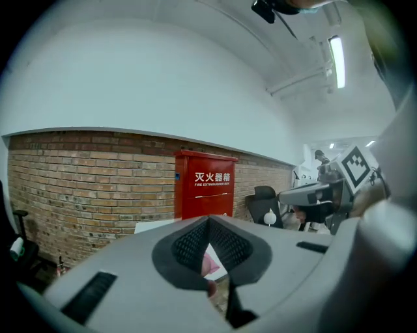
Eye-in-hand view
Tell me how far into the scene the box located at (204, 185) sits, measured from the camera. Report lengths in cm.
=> It's roughly 49.1 centimeters from the lens.
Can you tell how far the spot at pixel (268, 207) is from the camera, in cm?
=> Close to 109.1 centimeters.
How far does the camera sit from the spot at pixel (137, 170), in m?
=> About 0.657 meters.
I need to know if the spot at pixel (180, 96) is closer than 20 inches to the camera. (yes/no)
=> No.
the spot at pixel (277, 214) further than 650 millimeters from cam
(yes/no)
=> Yes.
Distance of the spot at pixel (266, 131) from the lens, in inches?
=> Estimated at 52.8 inches.
